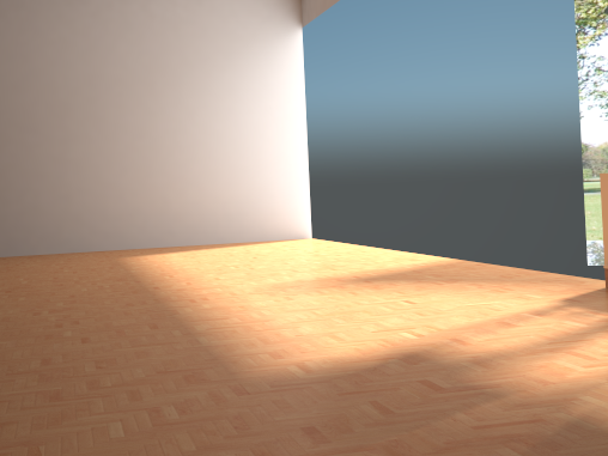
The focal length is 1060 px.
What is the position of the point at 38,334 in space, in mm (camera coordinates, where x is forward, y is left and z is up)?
(6451, 1567, -627)

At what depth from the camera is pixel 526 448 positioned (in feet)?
10.1

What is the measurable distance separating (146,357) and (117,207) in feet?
38.3

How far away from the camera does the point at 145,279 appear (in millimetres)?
10370

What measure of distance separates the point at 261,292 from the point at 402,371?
3.97 m

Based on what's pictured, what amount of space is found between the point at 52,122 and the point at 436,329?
39.0 ft

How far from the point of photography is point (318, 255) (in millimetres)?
12737

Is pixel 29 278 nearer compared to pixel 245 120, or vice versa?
pixel 29 278

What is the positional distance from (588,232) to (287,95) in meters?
5.90

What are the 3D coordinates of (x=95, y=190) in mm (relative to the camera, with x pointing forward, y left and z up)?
(16634, 3219, 583)

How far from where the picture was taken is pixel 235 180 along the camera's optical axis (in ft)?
56.1

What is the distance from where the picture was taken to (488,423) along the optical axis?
11.2ft

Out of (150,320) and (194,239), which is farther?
(194,239)

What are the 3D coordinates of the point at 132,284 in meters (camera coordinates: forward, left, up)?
(9.87, 1.57, -0.51)

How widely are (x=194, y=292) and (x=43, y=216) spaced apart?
8.42 m

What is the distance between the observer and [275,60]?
17.2m

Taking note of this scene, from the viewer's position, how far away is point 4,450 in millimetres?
3464

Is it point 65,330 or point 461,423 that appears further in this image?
point 65,330

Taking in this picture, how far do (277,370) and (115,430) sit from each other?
1.14m

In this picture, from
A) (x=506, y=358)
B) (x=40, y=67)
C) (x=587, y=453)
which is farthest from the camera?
(x=40, y=67)

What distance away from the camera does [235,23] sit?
17039 mm

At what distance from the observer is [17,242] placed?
16.4 m

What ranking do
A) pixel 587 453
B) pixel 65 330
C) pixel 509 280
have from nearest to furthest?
pixel 587 453 → pixel 65 330 → pixel 509 280
